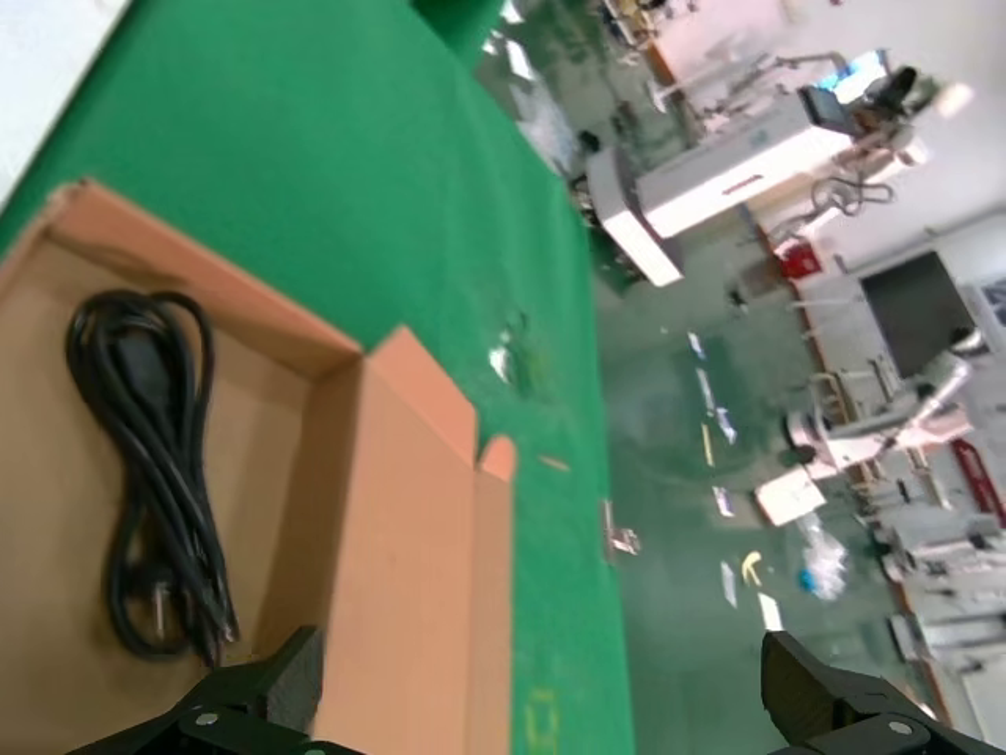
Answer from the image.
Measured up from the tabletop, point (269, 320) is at 3 cm.
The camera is 33 cm above the tabletop.
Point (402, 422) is 4 cm above the tabletop.
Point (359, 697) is 4 cm above the tabletop.
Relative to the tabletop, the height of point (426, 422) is 3 cm.
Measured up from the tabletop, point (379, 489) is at 4 cm.
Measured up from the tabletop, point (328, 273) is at 0 cm.
